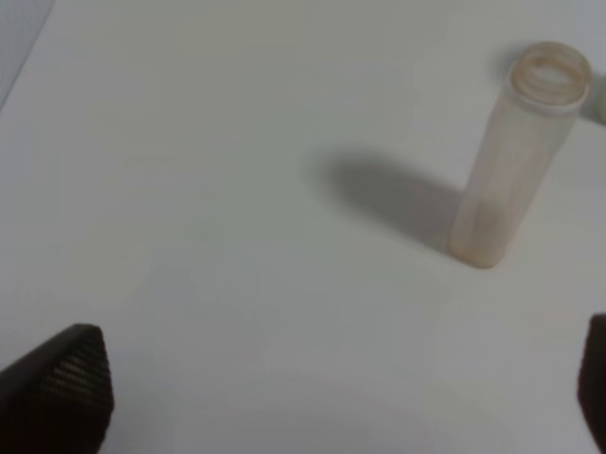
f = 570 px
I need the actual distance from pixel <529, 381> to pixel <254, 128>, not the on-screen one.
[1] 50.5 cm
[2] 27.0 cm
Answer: 2
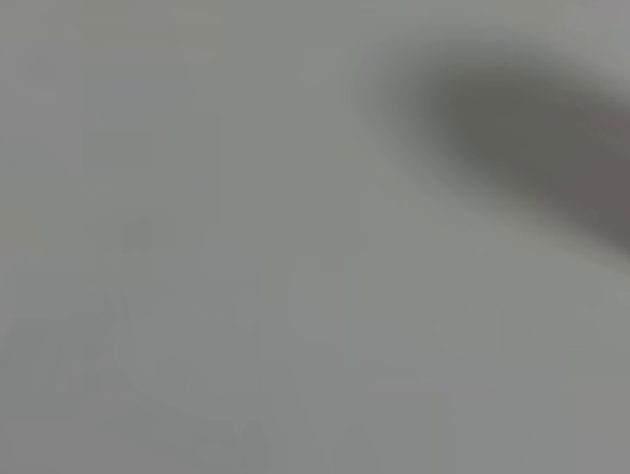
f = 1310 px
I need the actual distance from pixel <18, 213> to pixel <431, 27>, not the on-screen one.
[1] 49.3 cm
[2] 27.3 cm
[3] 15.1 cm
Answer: 3
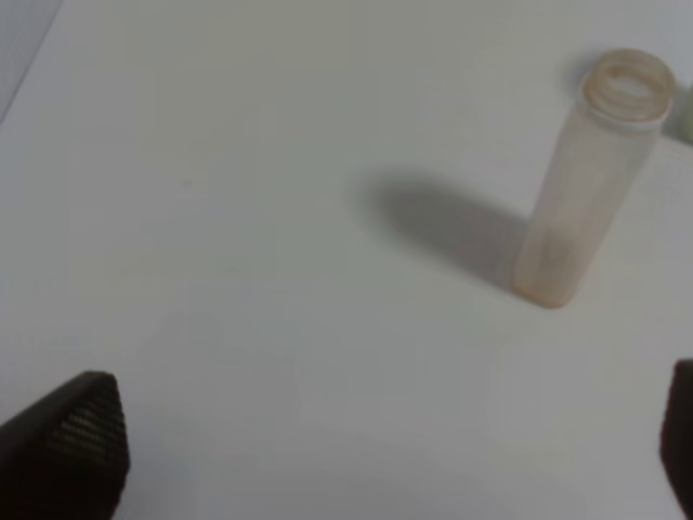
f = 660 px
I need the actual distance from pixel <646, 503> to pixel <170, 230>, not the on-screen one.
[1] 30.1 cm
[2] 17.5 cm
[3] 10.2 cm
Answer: 1
